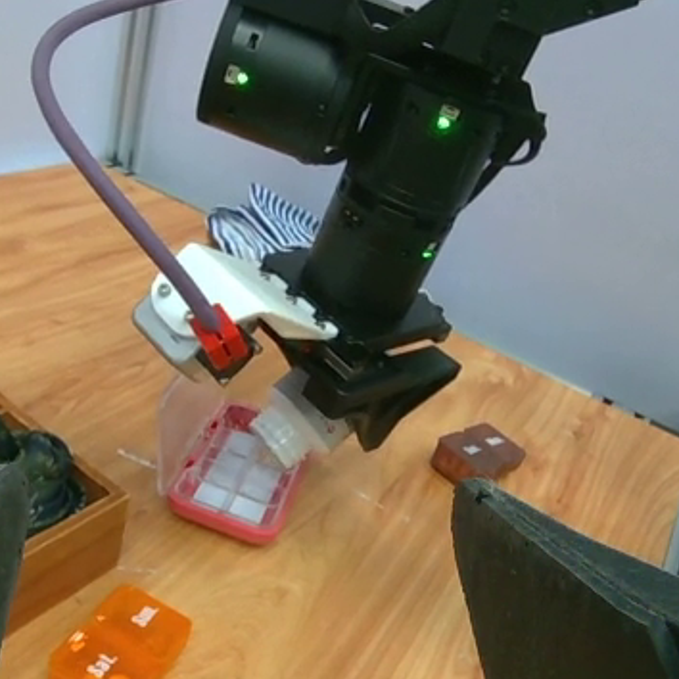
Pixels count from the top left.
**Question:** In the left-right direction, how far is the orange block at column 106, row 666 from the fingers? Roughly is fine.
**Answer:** 54mm left

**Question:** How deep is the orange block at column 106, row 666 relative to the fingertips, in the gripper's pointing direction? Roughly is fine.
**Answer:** 30mm

